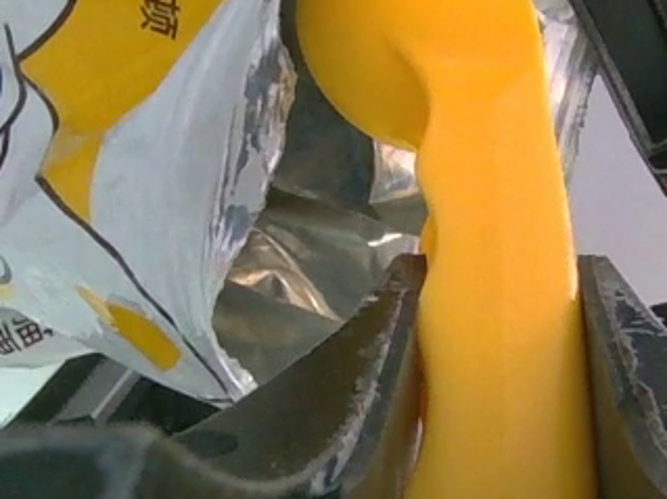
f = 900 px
- Find the depth of the spot at x=438, y=21. No need to be exact. Reply in plain English.
- About 6 inches.
- Does the camera see the spot at x=580, y=330 at a greater distance than the spot at x=473, y=128? Yes or no?
- No
- How far away from the viewer does the spot at x=538, y=94 sit? No need to be exact. Reply in plain English.
- Its depth is about 5 inches.
- How far away does the spot at x=486, y=320 sit from the point where this was shot? No need to be exact. Reply in plain English.
- Its depth is about 5 inches.
- Is the spot at x=72, y=42 more in the foreground than the spot at x=540, y=84? Yes or no?
- No
- Give an estimate of the distance between the spot at x=72, y=42 and the spot at x=438, y=21. No need to be exact. Reply in plain English.
- It comes to 3 inches.
